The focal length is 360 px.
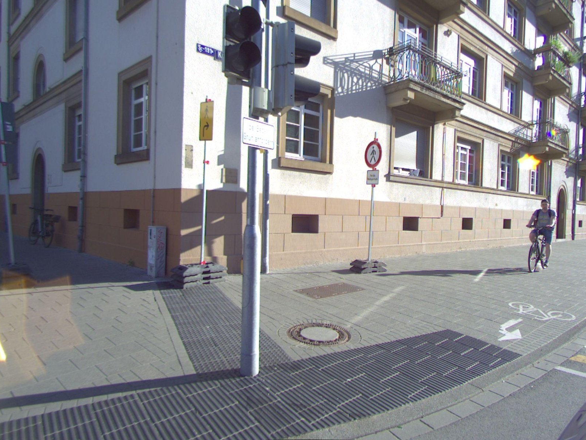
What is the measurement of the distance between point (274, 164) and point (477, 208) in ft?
30.7

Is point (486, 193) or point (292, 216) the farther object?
point (486, 193)

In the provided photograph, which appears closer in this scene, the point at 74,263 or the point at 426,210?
the point at 74,263

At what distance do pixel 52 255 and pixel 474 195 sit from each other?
44.4ft

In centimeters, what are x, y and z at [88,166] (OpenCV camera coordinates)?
(-540, -137, 988)

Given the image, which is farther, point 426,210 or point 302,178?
point 426,210

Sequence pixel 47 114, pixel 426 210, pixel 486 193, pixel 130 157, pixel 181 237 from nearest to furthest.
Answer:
pixel 181 237
pixel 130 157
pixel 426 210
pixel 47 114
pixel 486 193

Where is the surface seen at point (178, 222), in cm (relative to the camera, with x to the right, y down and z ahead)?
(-209, 4, 678)

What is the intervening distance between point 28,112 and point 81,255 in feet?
26.7

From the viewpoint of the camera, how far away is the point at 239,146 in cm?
737

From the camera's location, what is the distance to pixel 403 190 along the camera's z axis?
10723mm

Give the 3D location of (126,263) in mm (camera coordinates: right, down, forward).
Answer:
(-3621, 904, 8107)

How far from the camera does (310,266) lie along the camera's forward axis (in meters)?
8.25

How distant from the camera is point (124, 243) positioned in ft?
27.4

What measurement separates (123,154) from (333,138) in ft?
15.8

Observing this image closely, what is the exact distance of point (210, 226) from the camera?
7.03m

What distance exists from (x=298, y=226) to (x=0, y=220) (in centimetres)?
1623

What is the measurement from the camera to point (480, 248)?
13.0m

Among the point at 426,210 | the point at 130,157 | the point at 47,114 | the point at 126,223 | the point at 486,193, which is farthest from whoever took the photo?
the point at 486,193

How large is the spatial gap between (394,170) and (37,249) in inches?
408

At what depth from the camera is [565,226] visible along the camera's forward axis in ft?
67.3

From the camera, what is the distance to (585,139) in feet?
74.4

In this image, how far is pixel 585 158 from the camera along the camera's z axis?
21120mm
